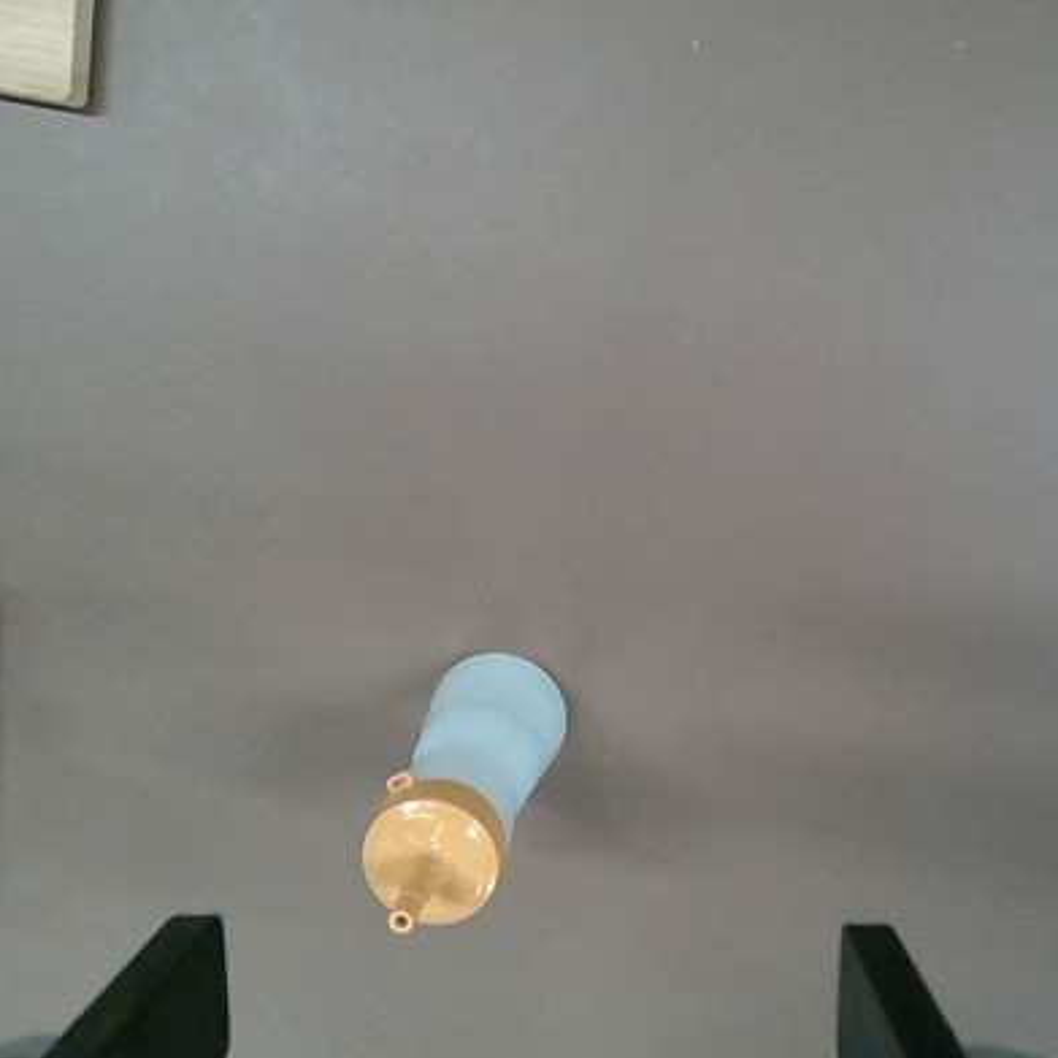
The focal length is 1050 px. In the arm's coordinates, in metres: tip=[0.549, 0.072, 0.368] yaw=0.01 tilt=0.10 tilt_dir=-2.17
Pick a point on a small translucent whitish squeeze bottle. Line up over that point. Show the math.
Small translucent whitish squeeze bottle: pixel (437, 837)
Where the gripper would land: (622, 538)
Gap right in the image: about -0.063 m
Gap up in the image: about -0.079 m
Image right, in the arm's axes = (cos(yaw), sin(yaw)) = (cos(0.01), sin(0.01)) = (1.000, 0.010)
Image up, in the arm's axes = (-sin(yaw), cos(yaw)) = (-0.010, 1.000)
Move = gap right * image right + gap up * image up = -0.063 * (1.000, 0.010) + (-0.079) * (-0.010, 1.000) = (-0.062, -0.080) m
Target = tip + move = (0.549, 0.072) + (-0.062, -0.080) = (0.487, -0.008) m
Distance to move = sqrt((-0.062)^2 + (-0.080)^2) = 0.101 m
Already lined up (within 0.02 m)? 0.101 >= 0.02, so no
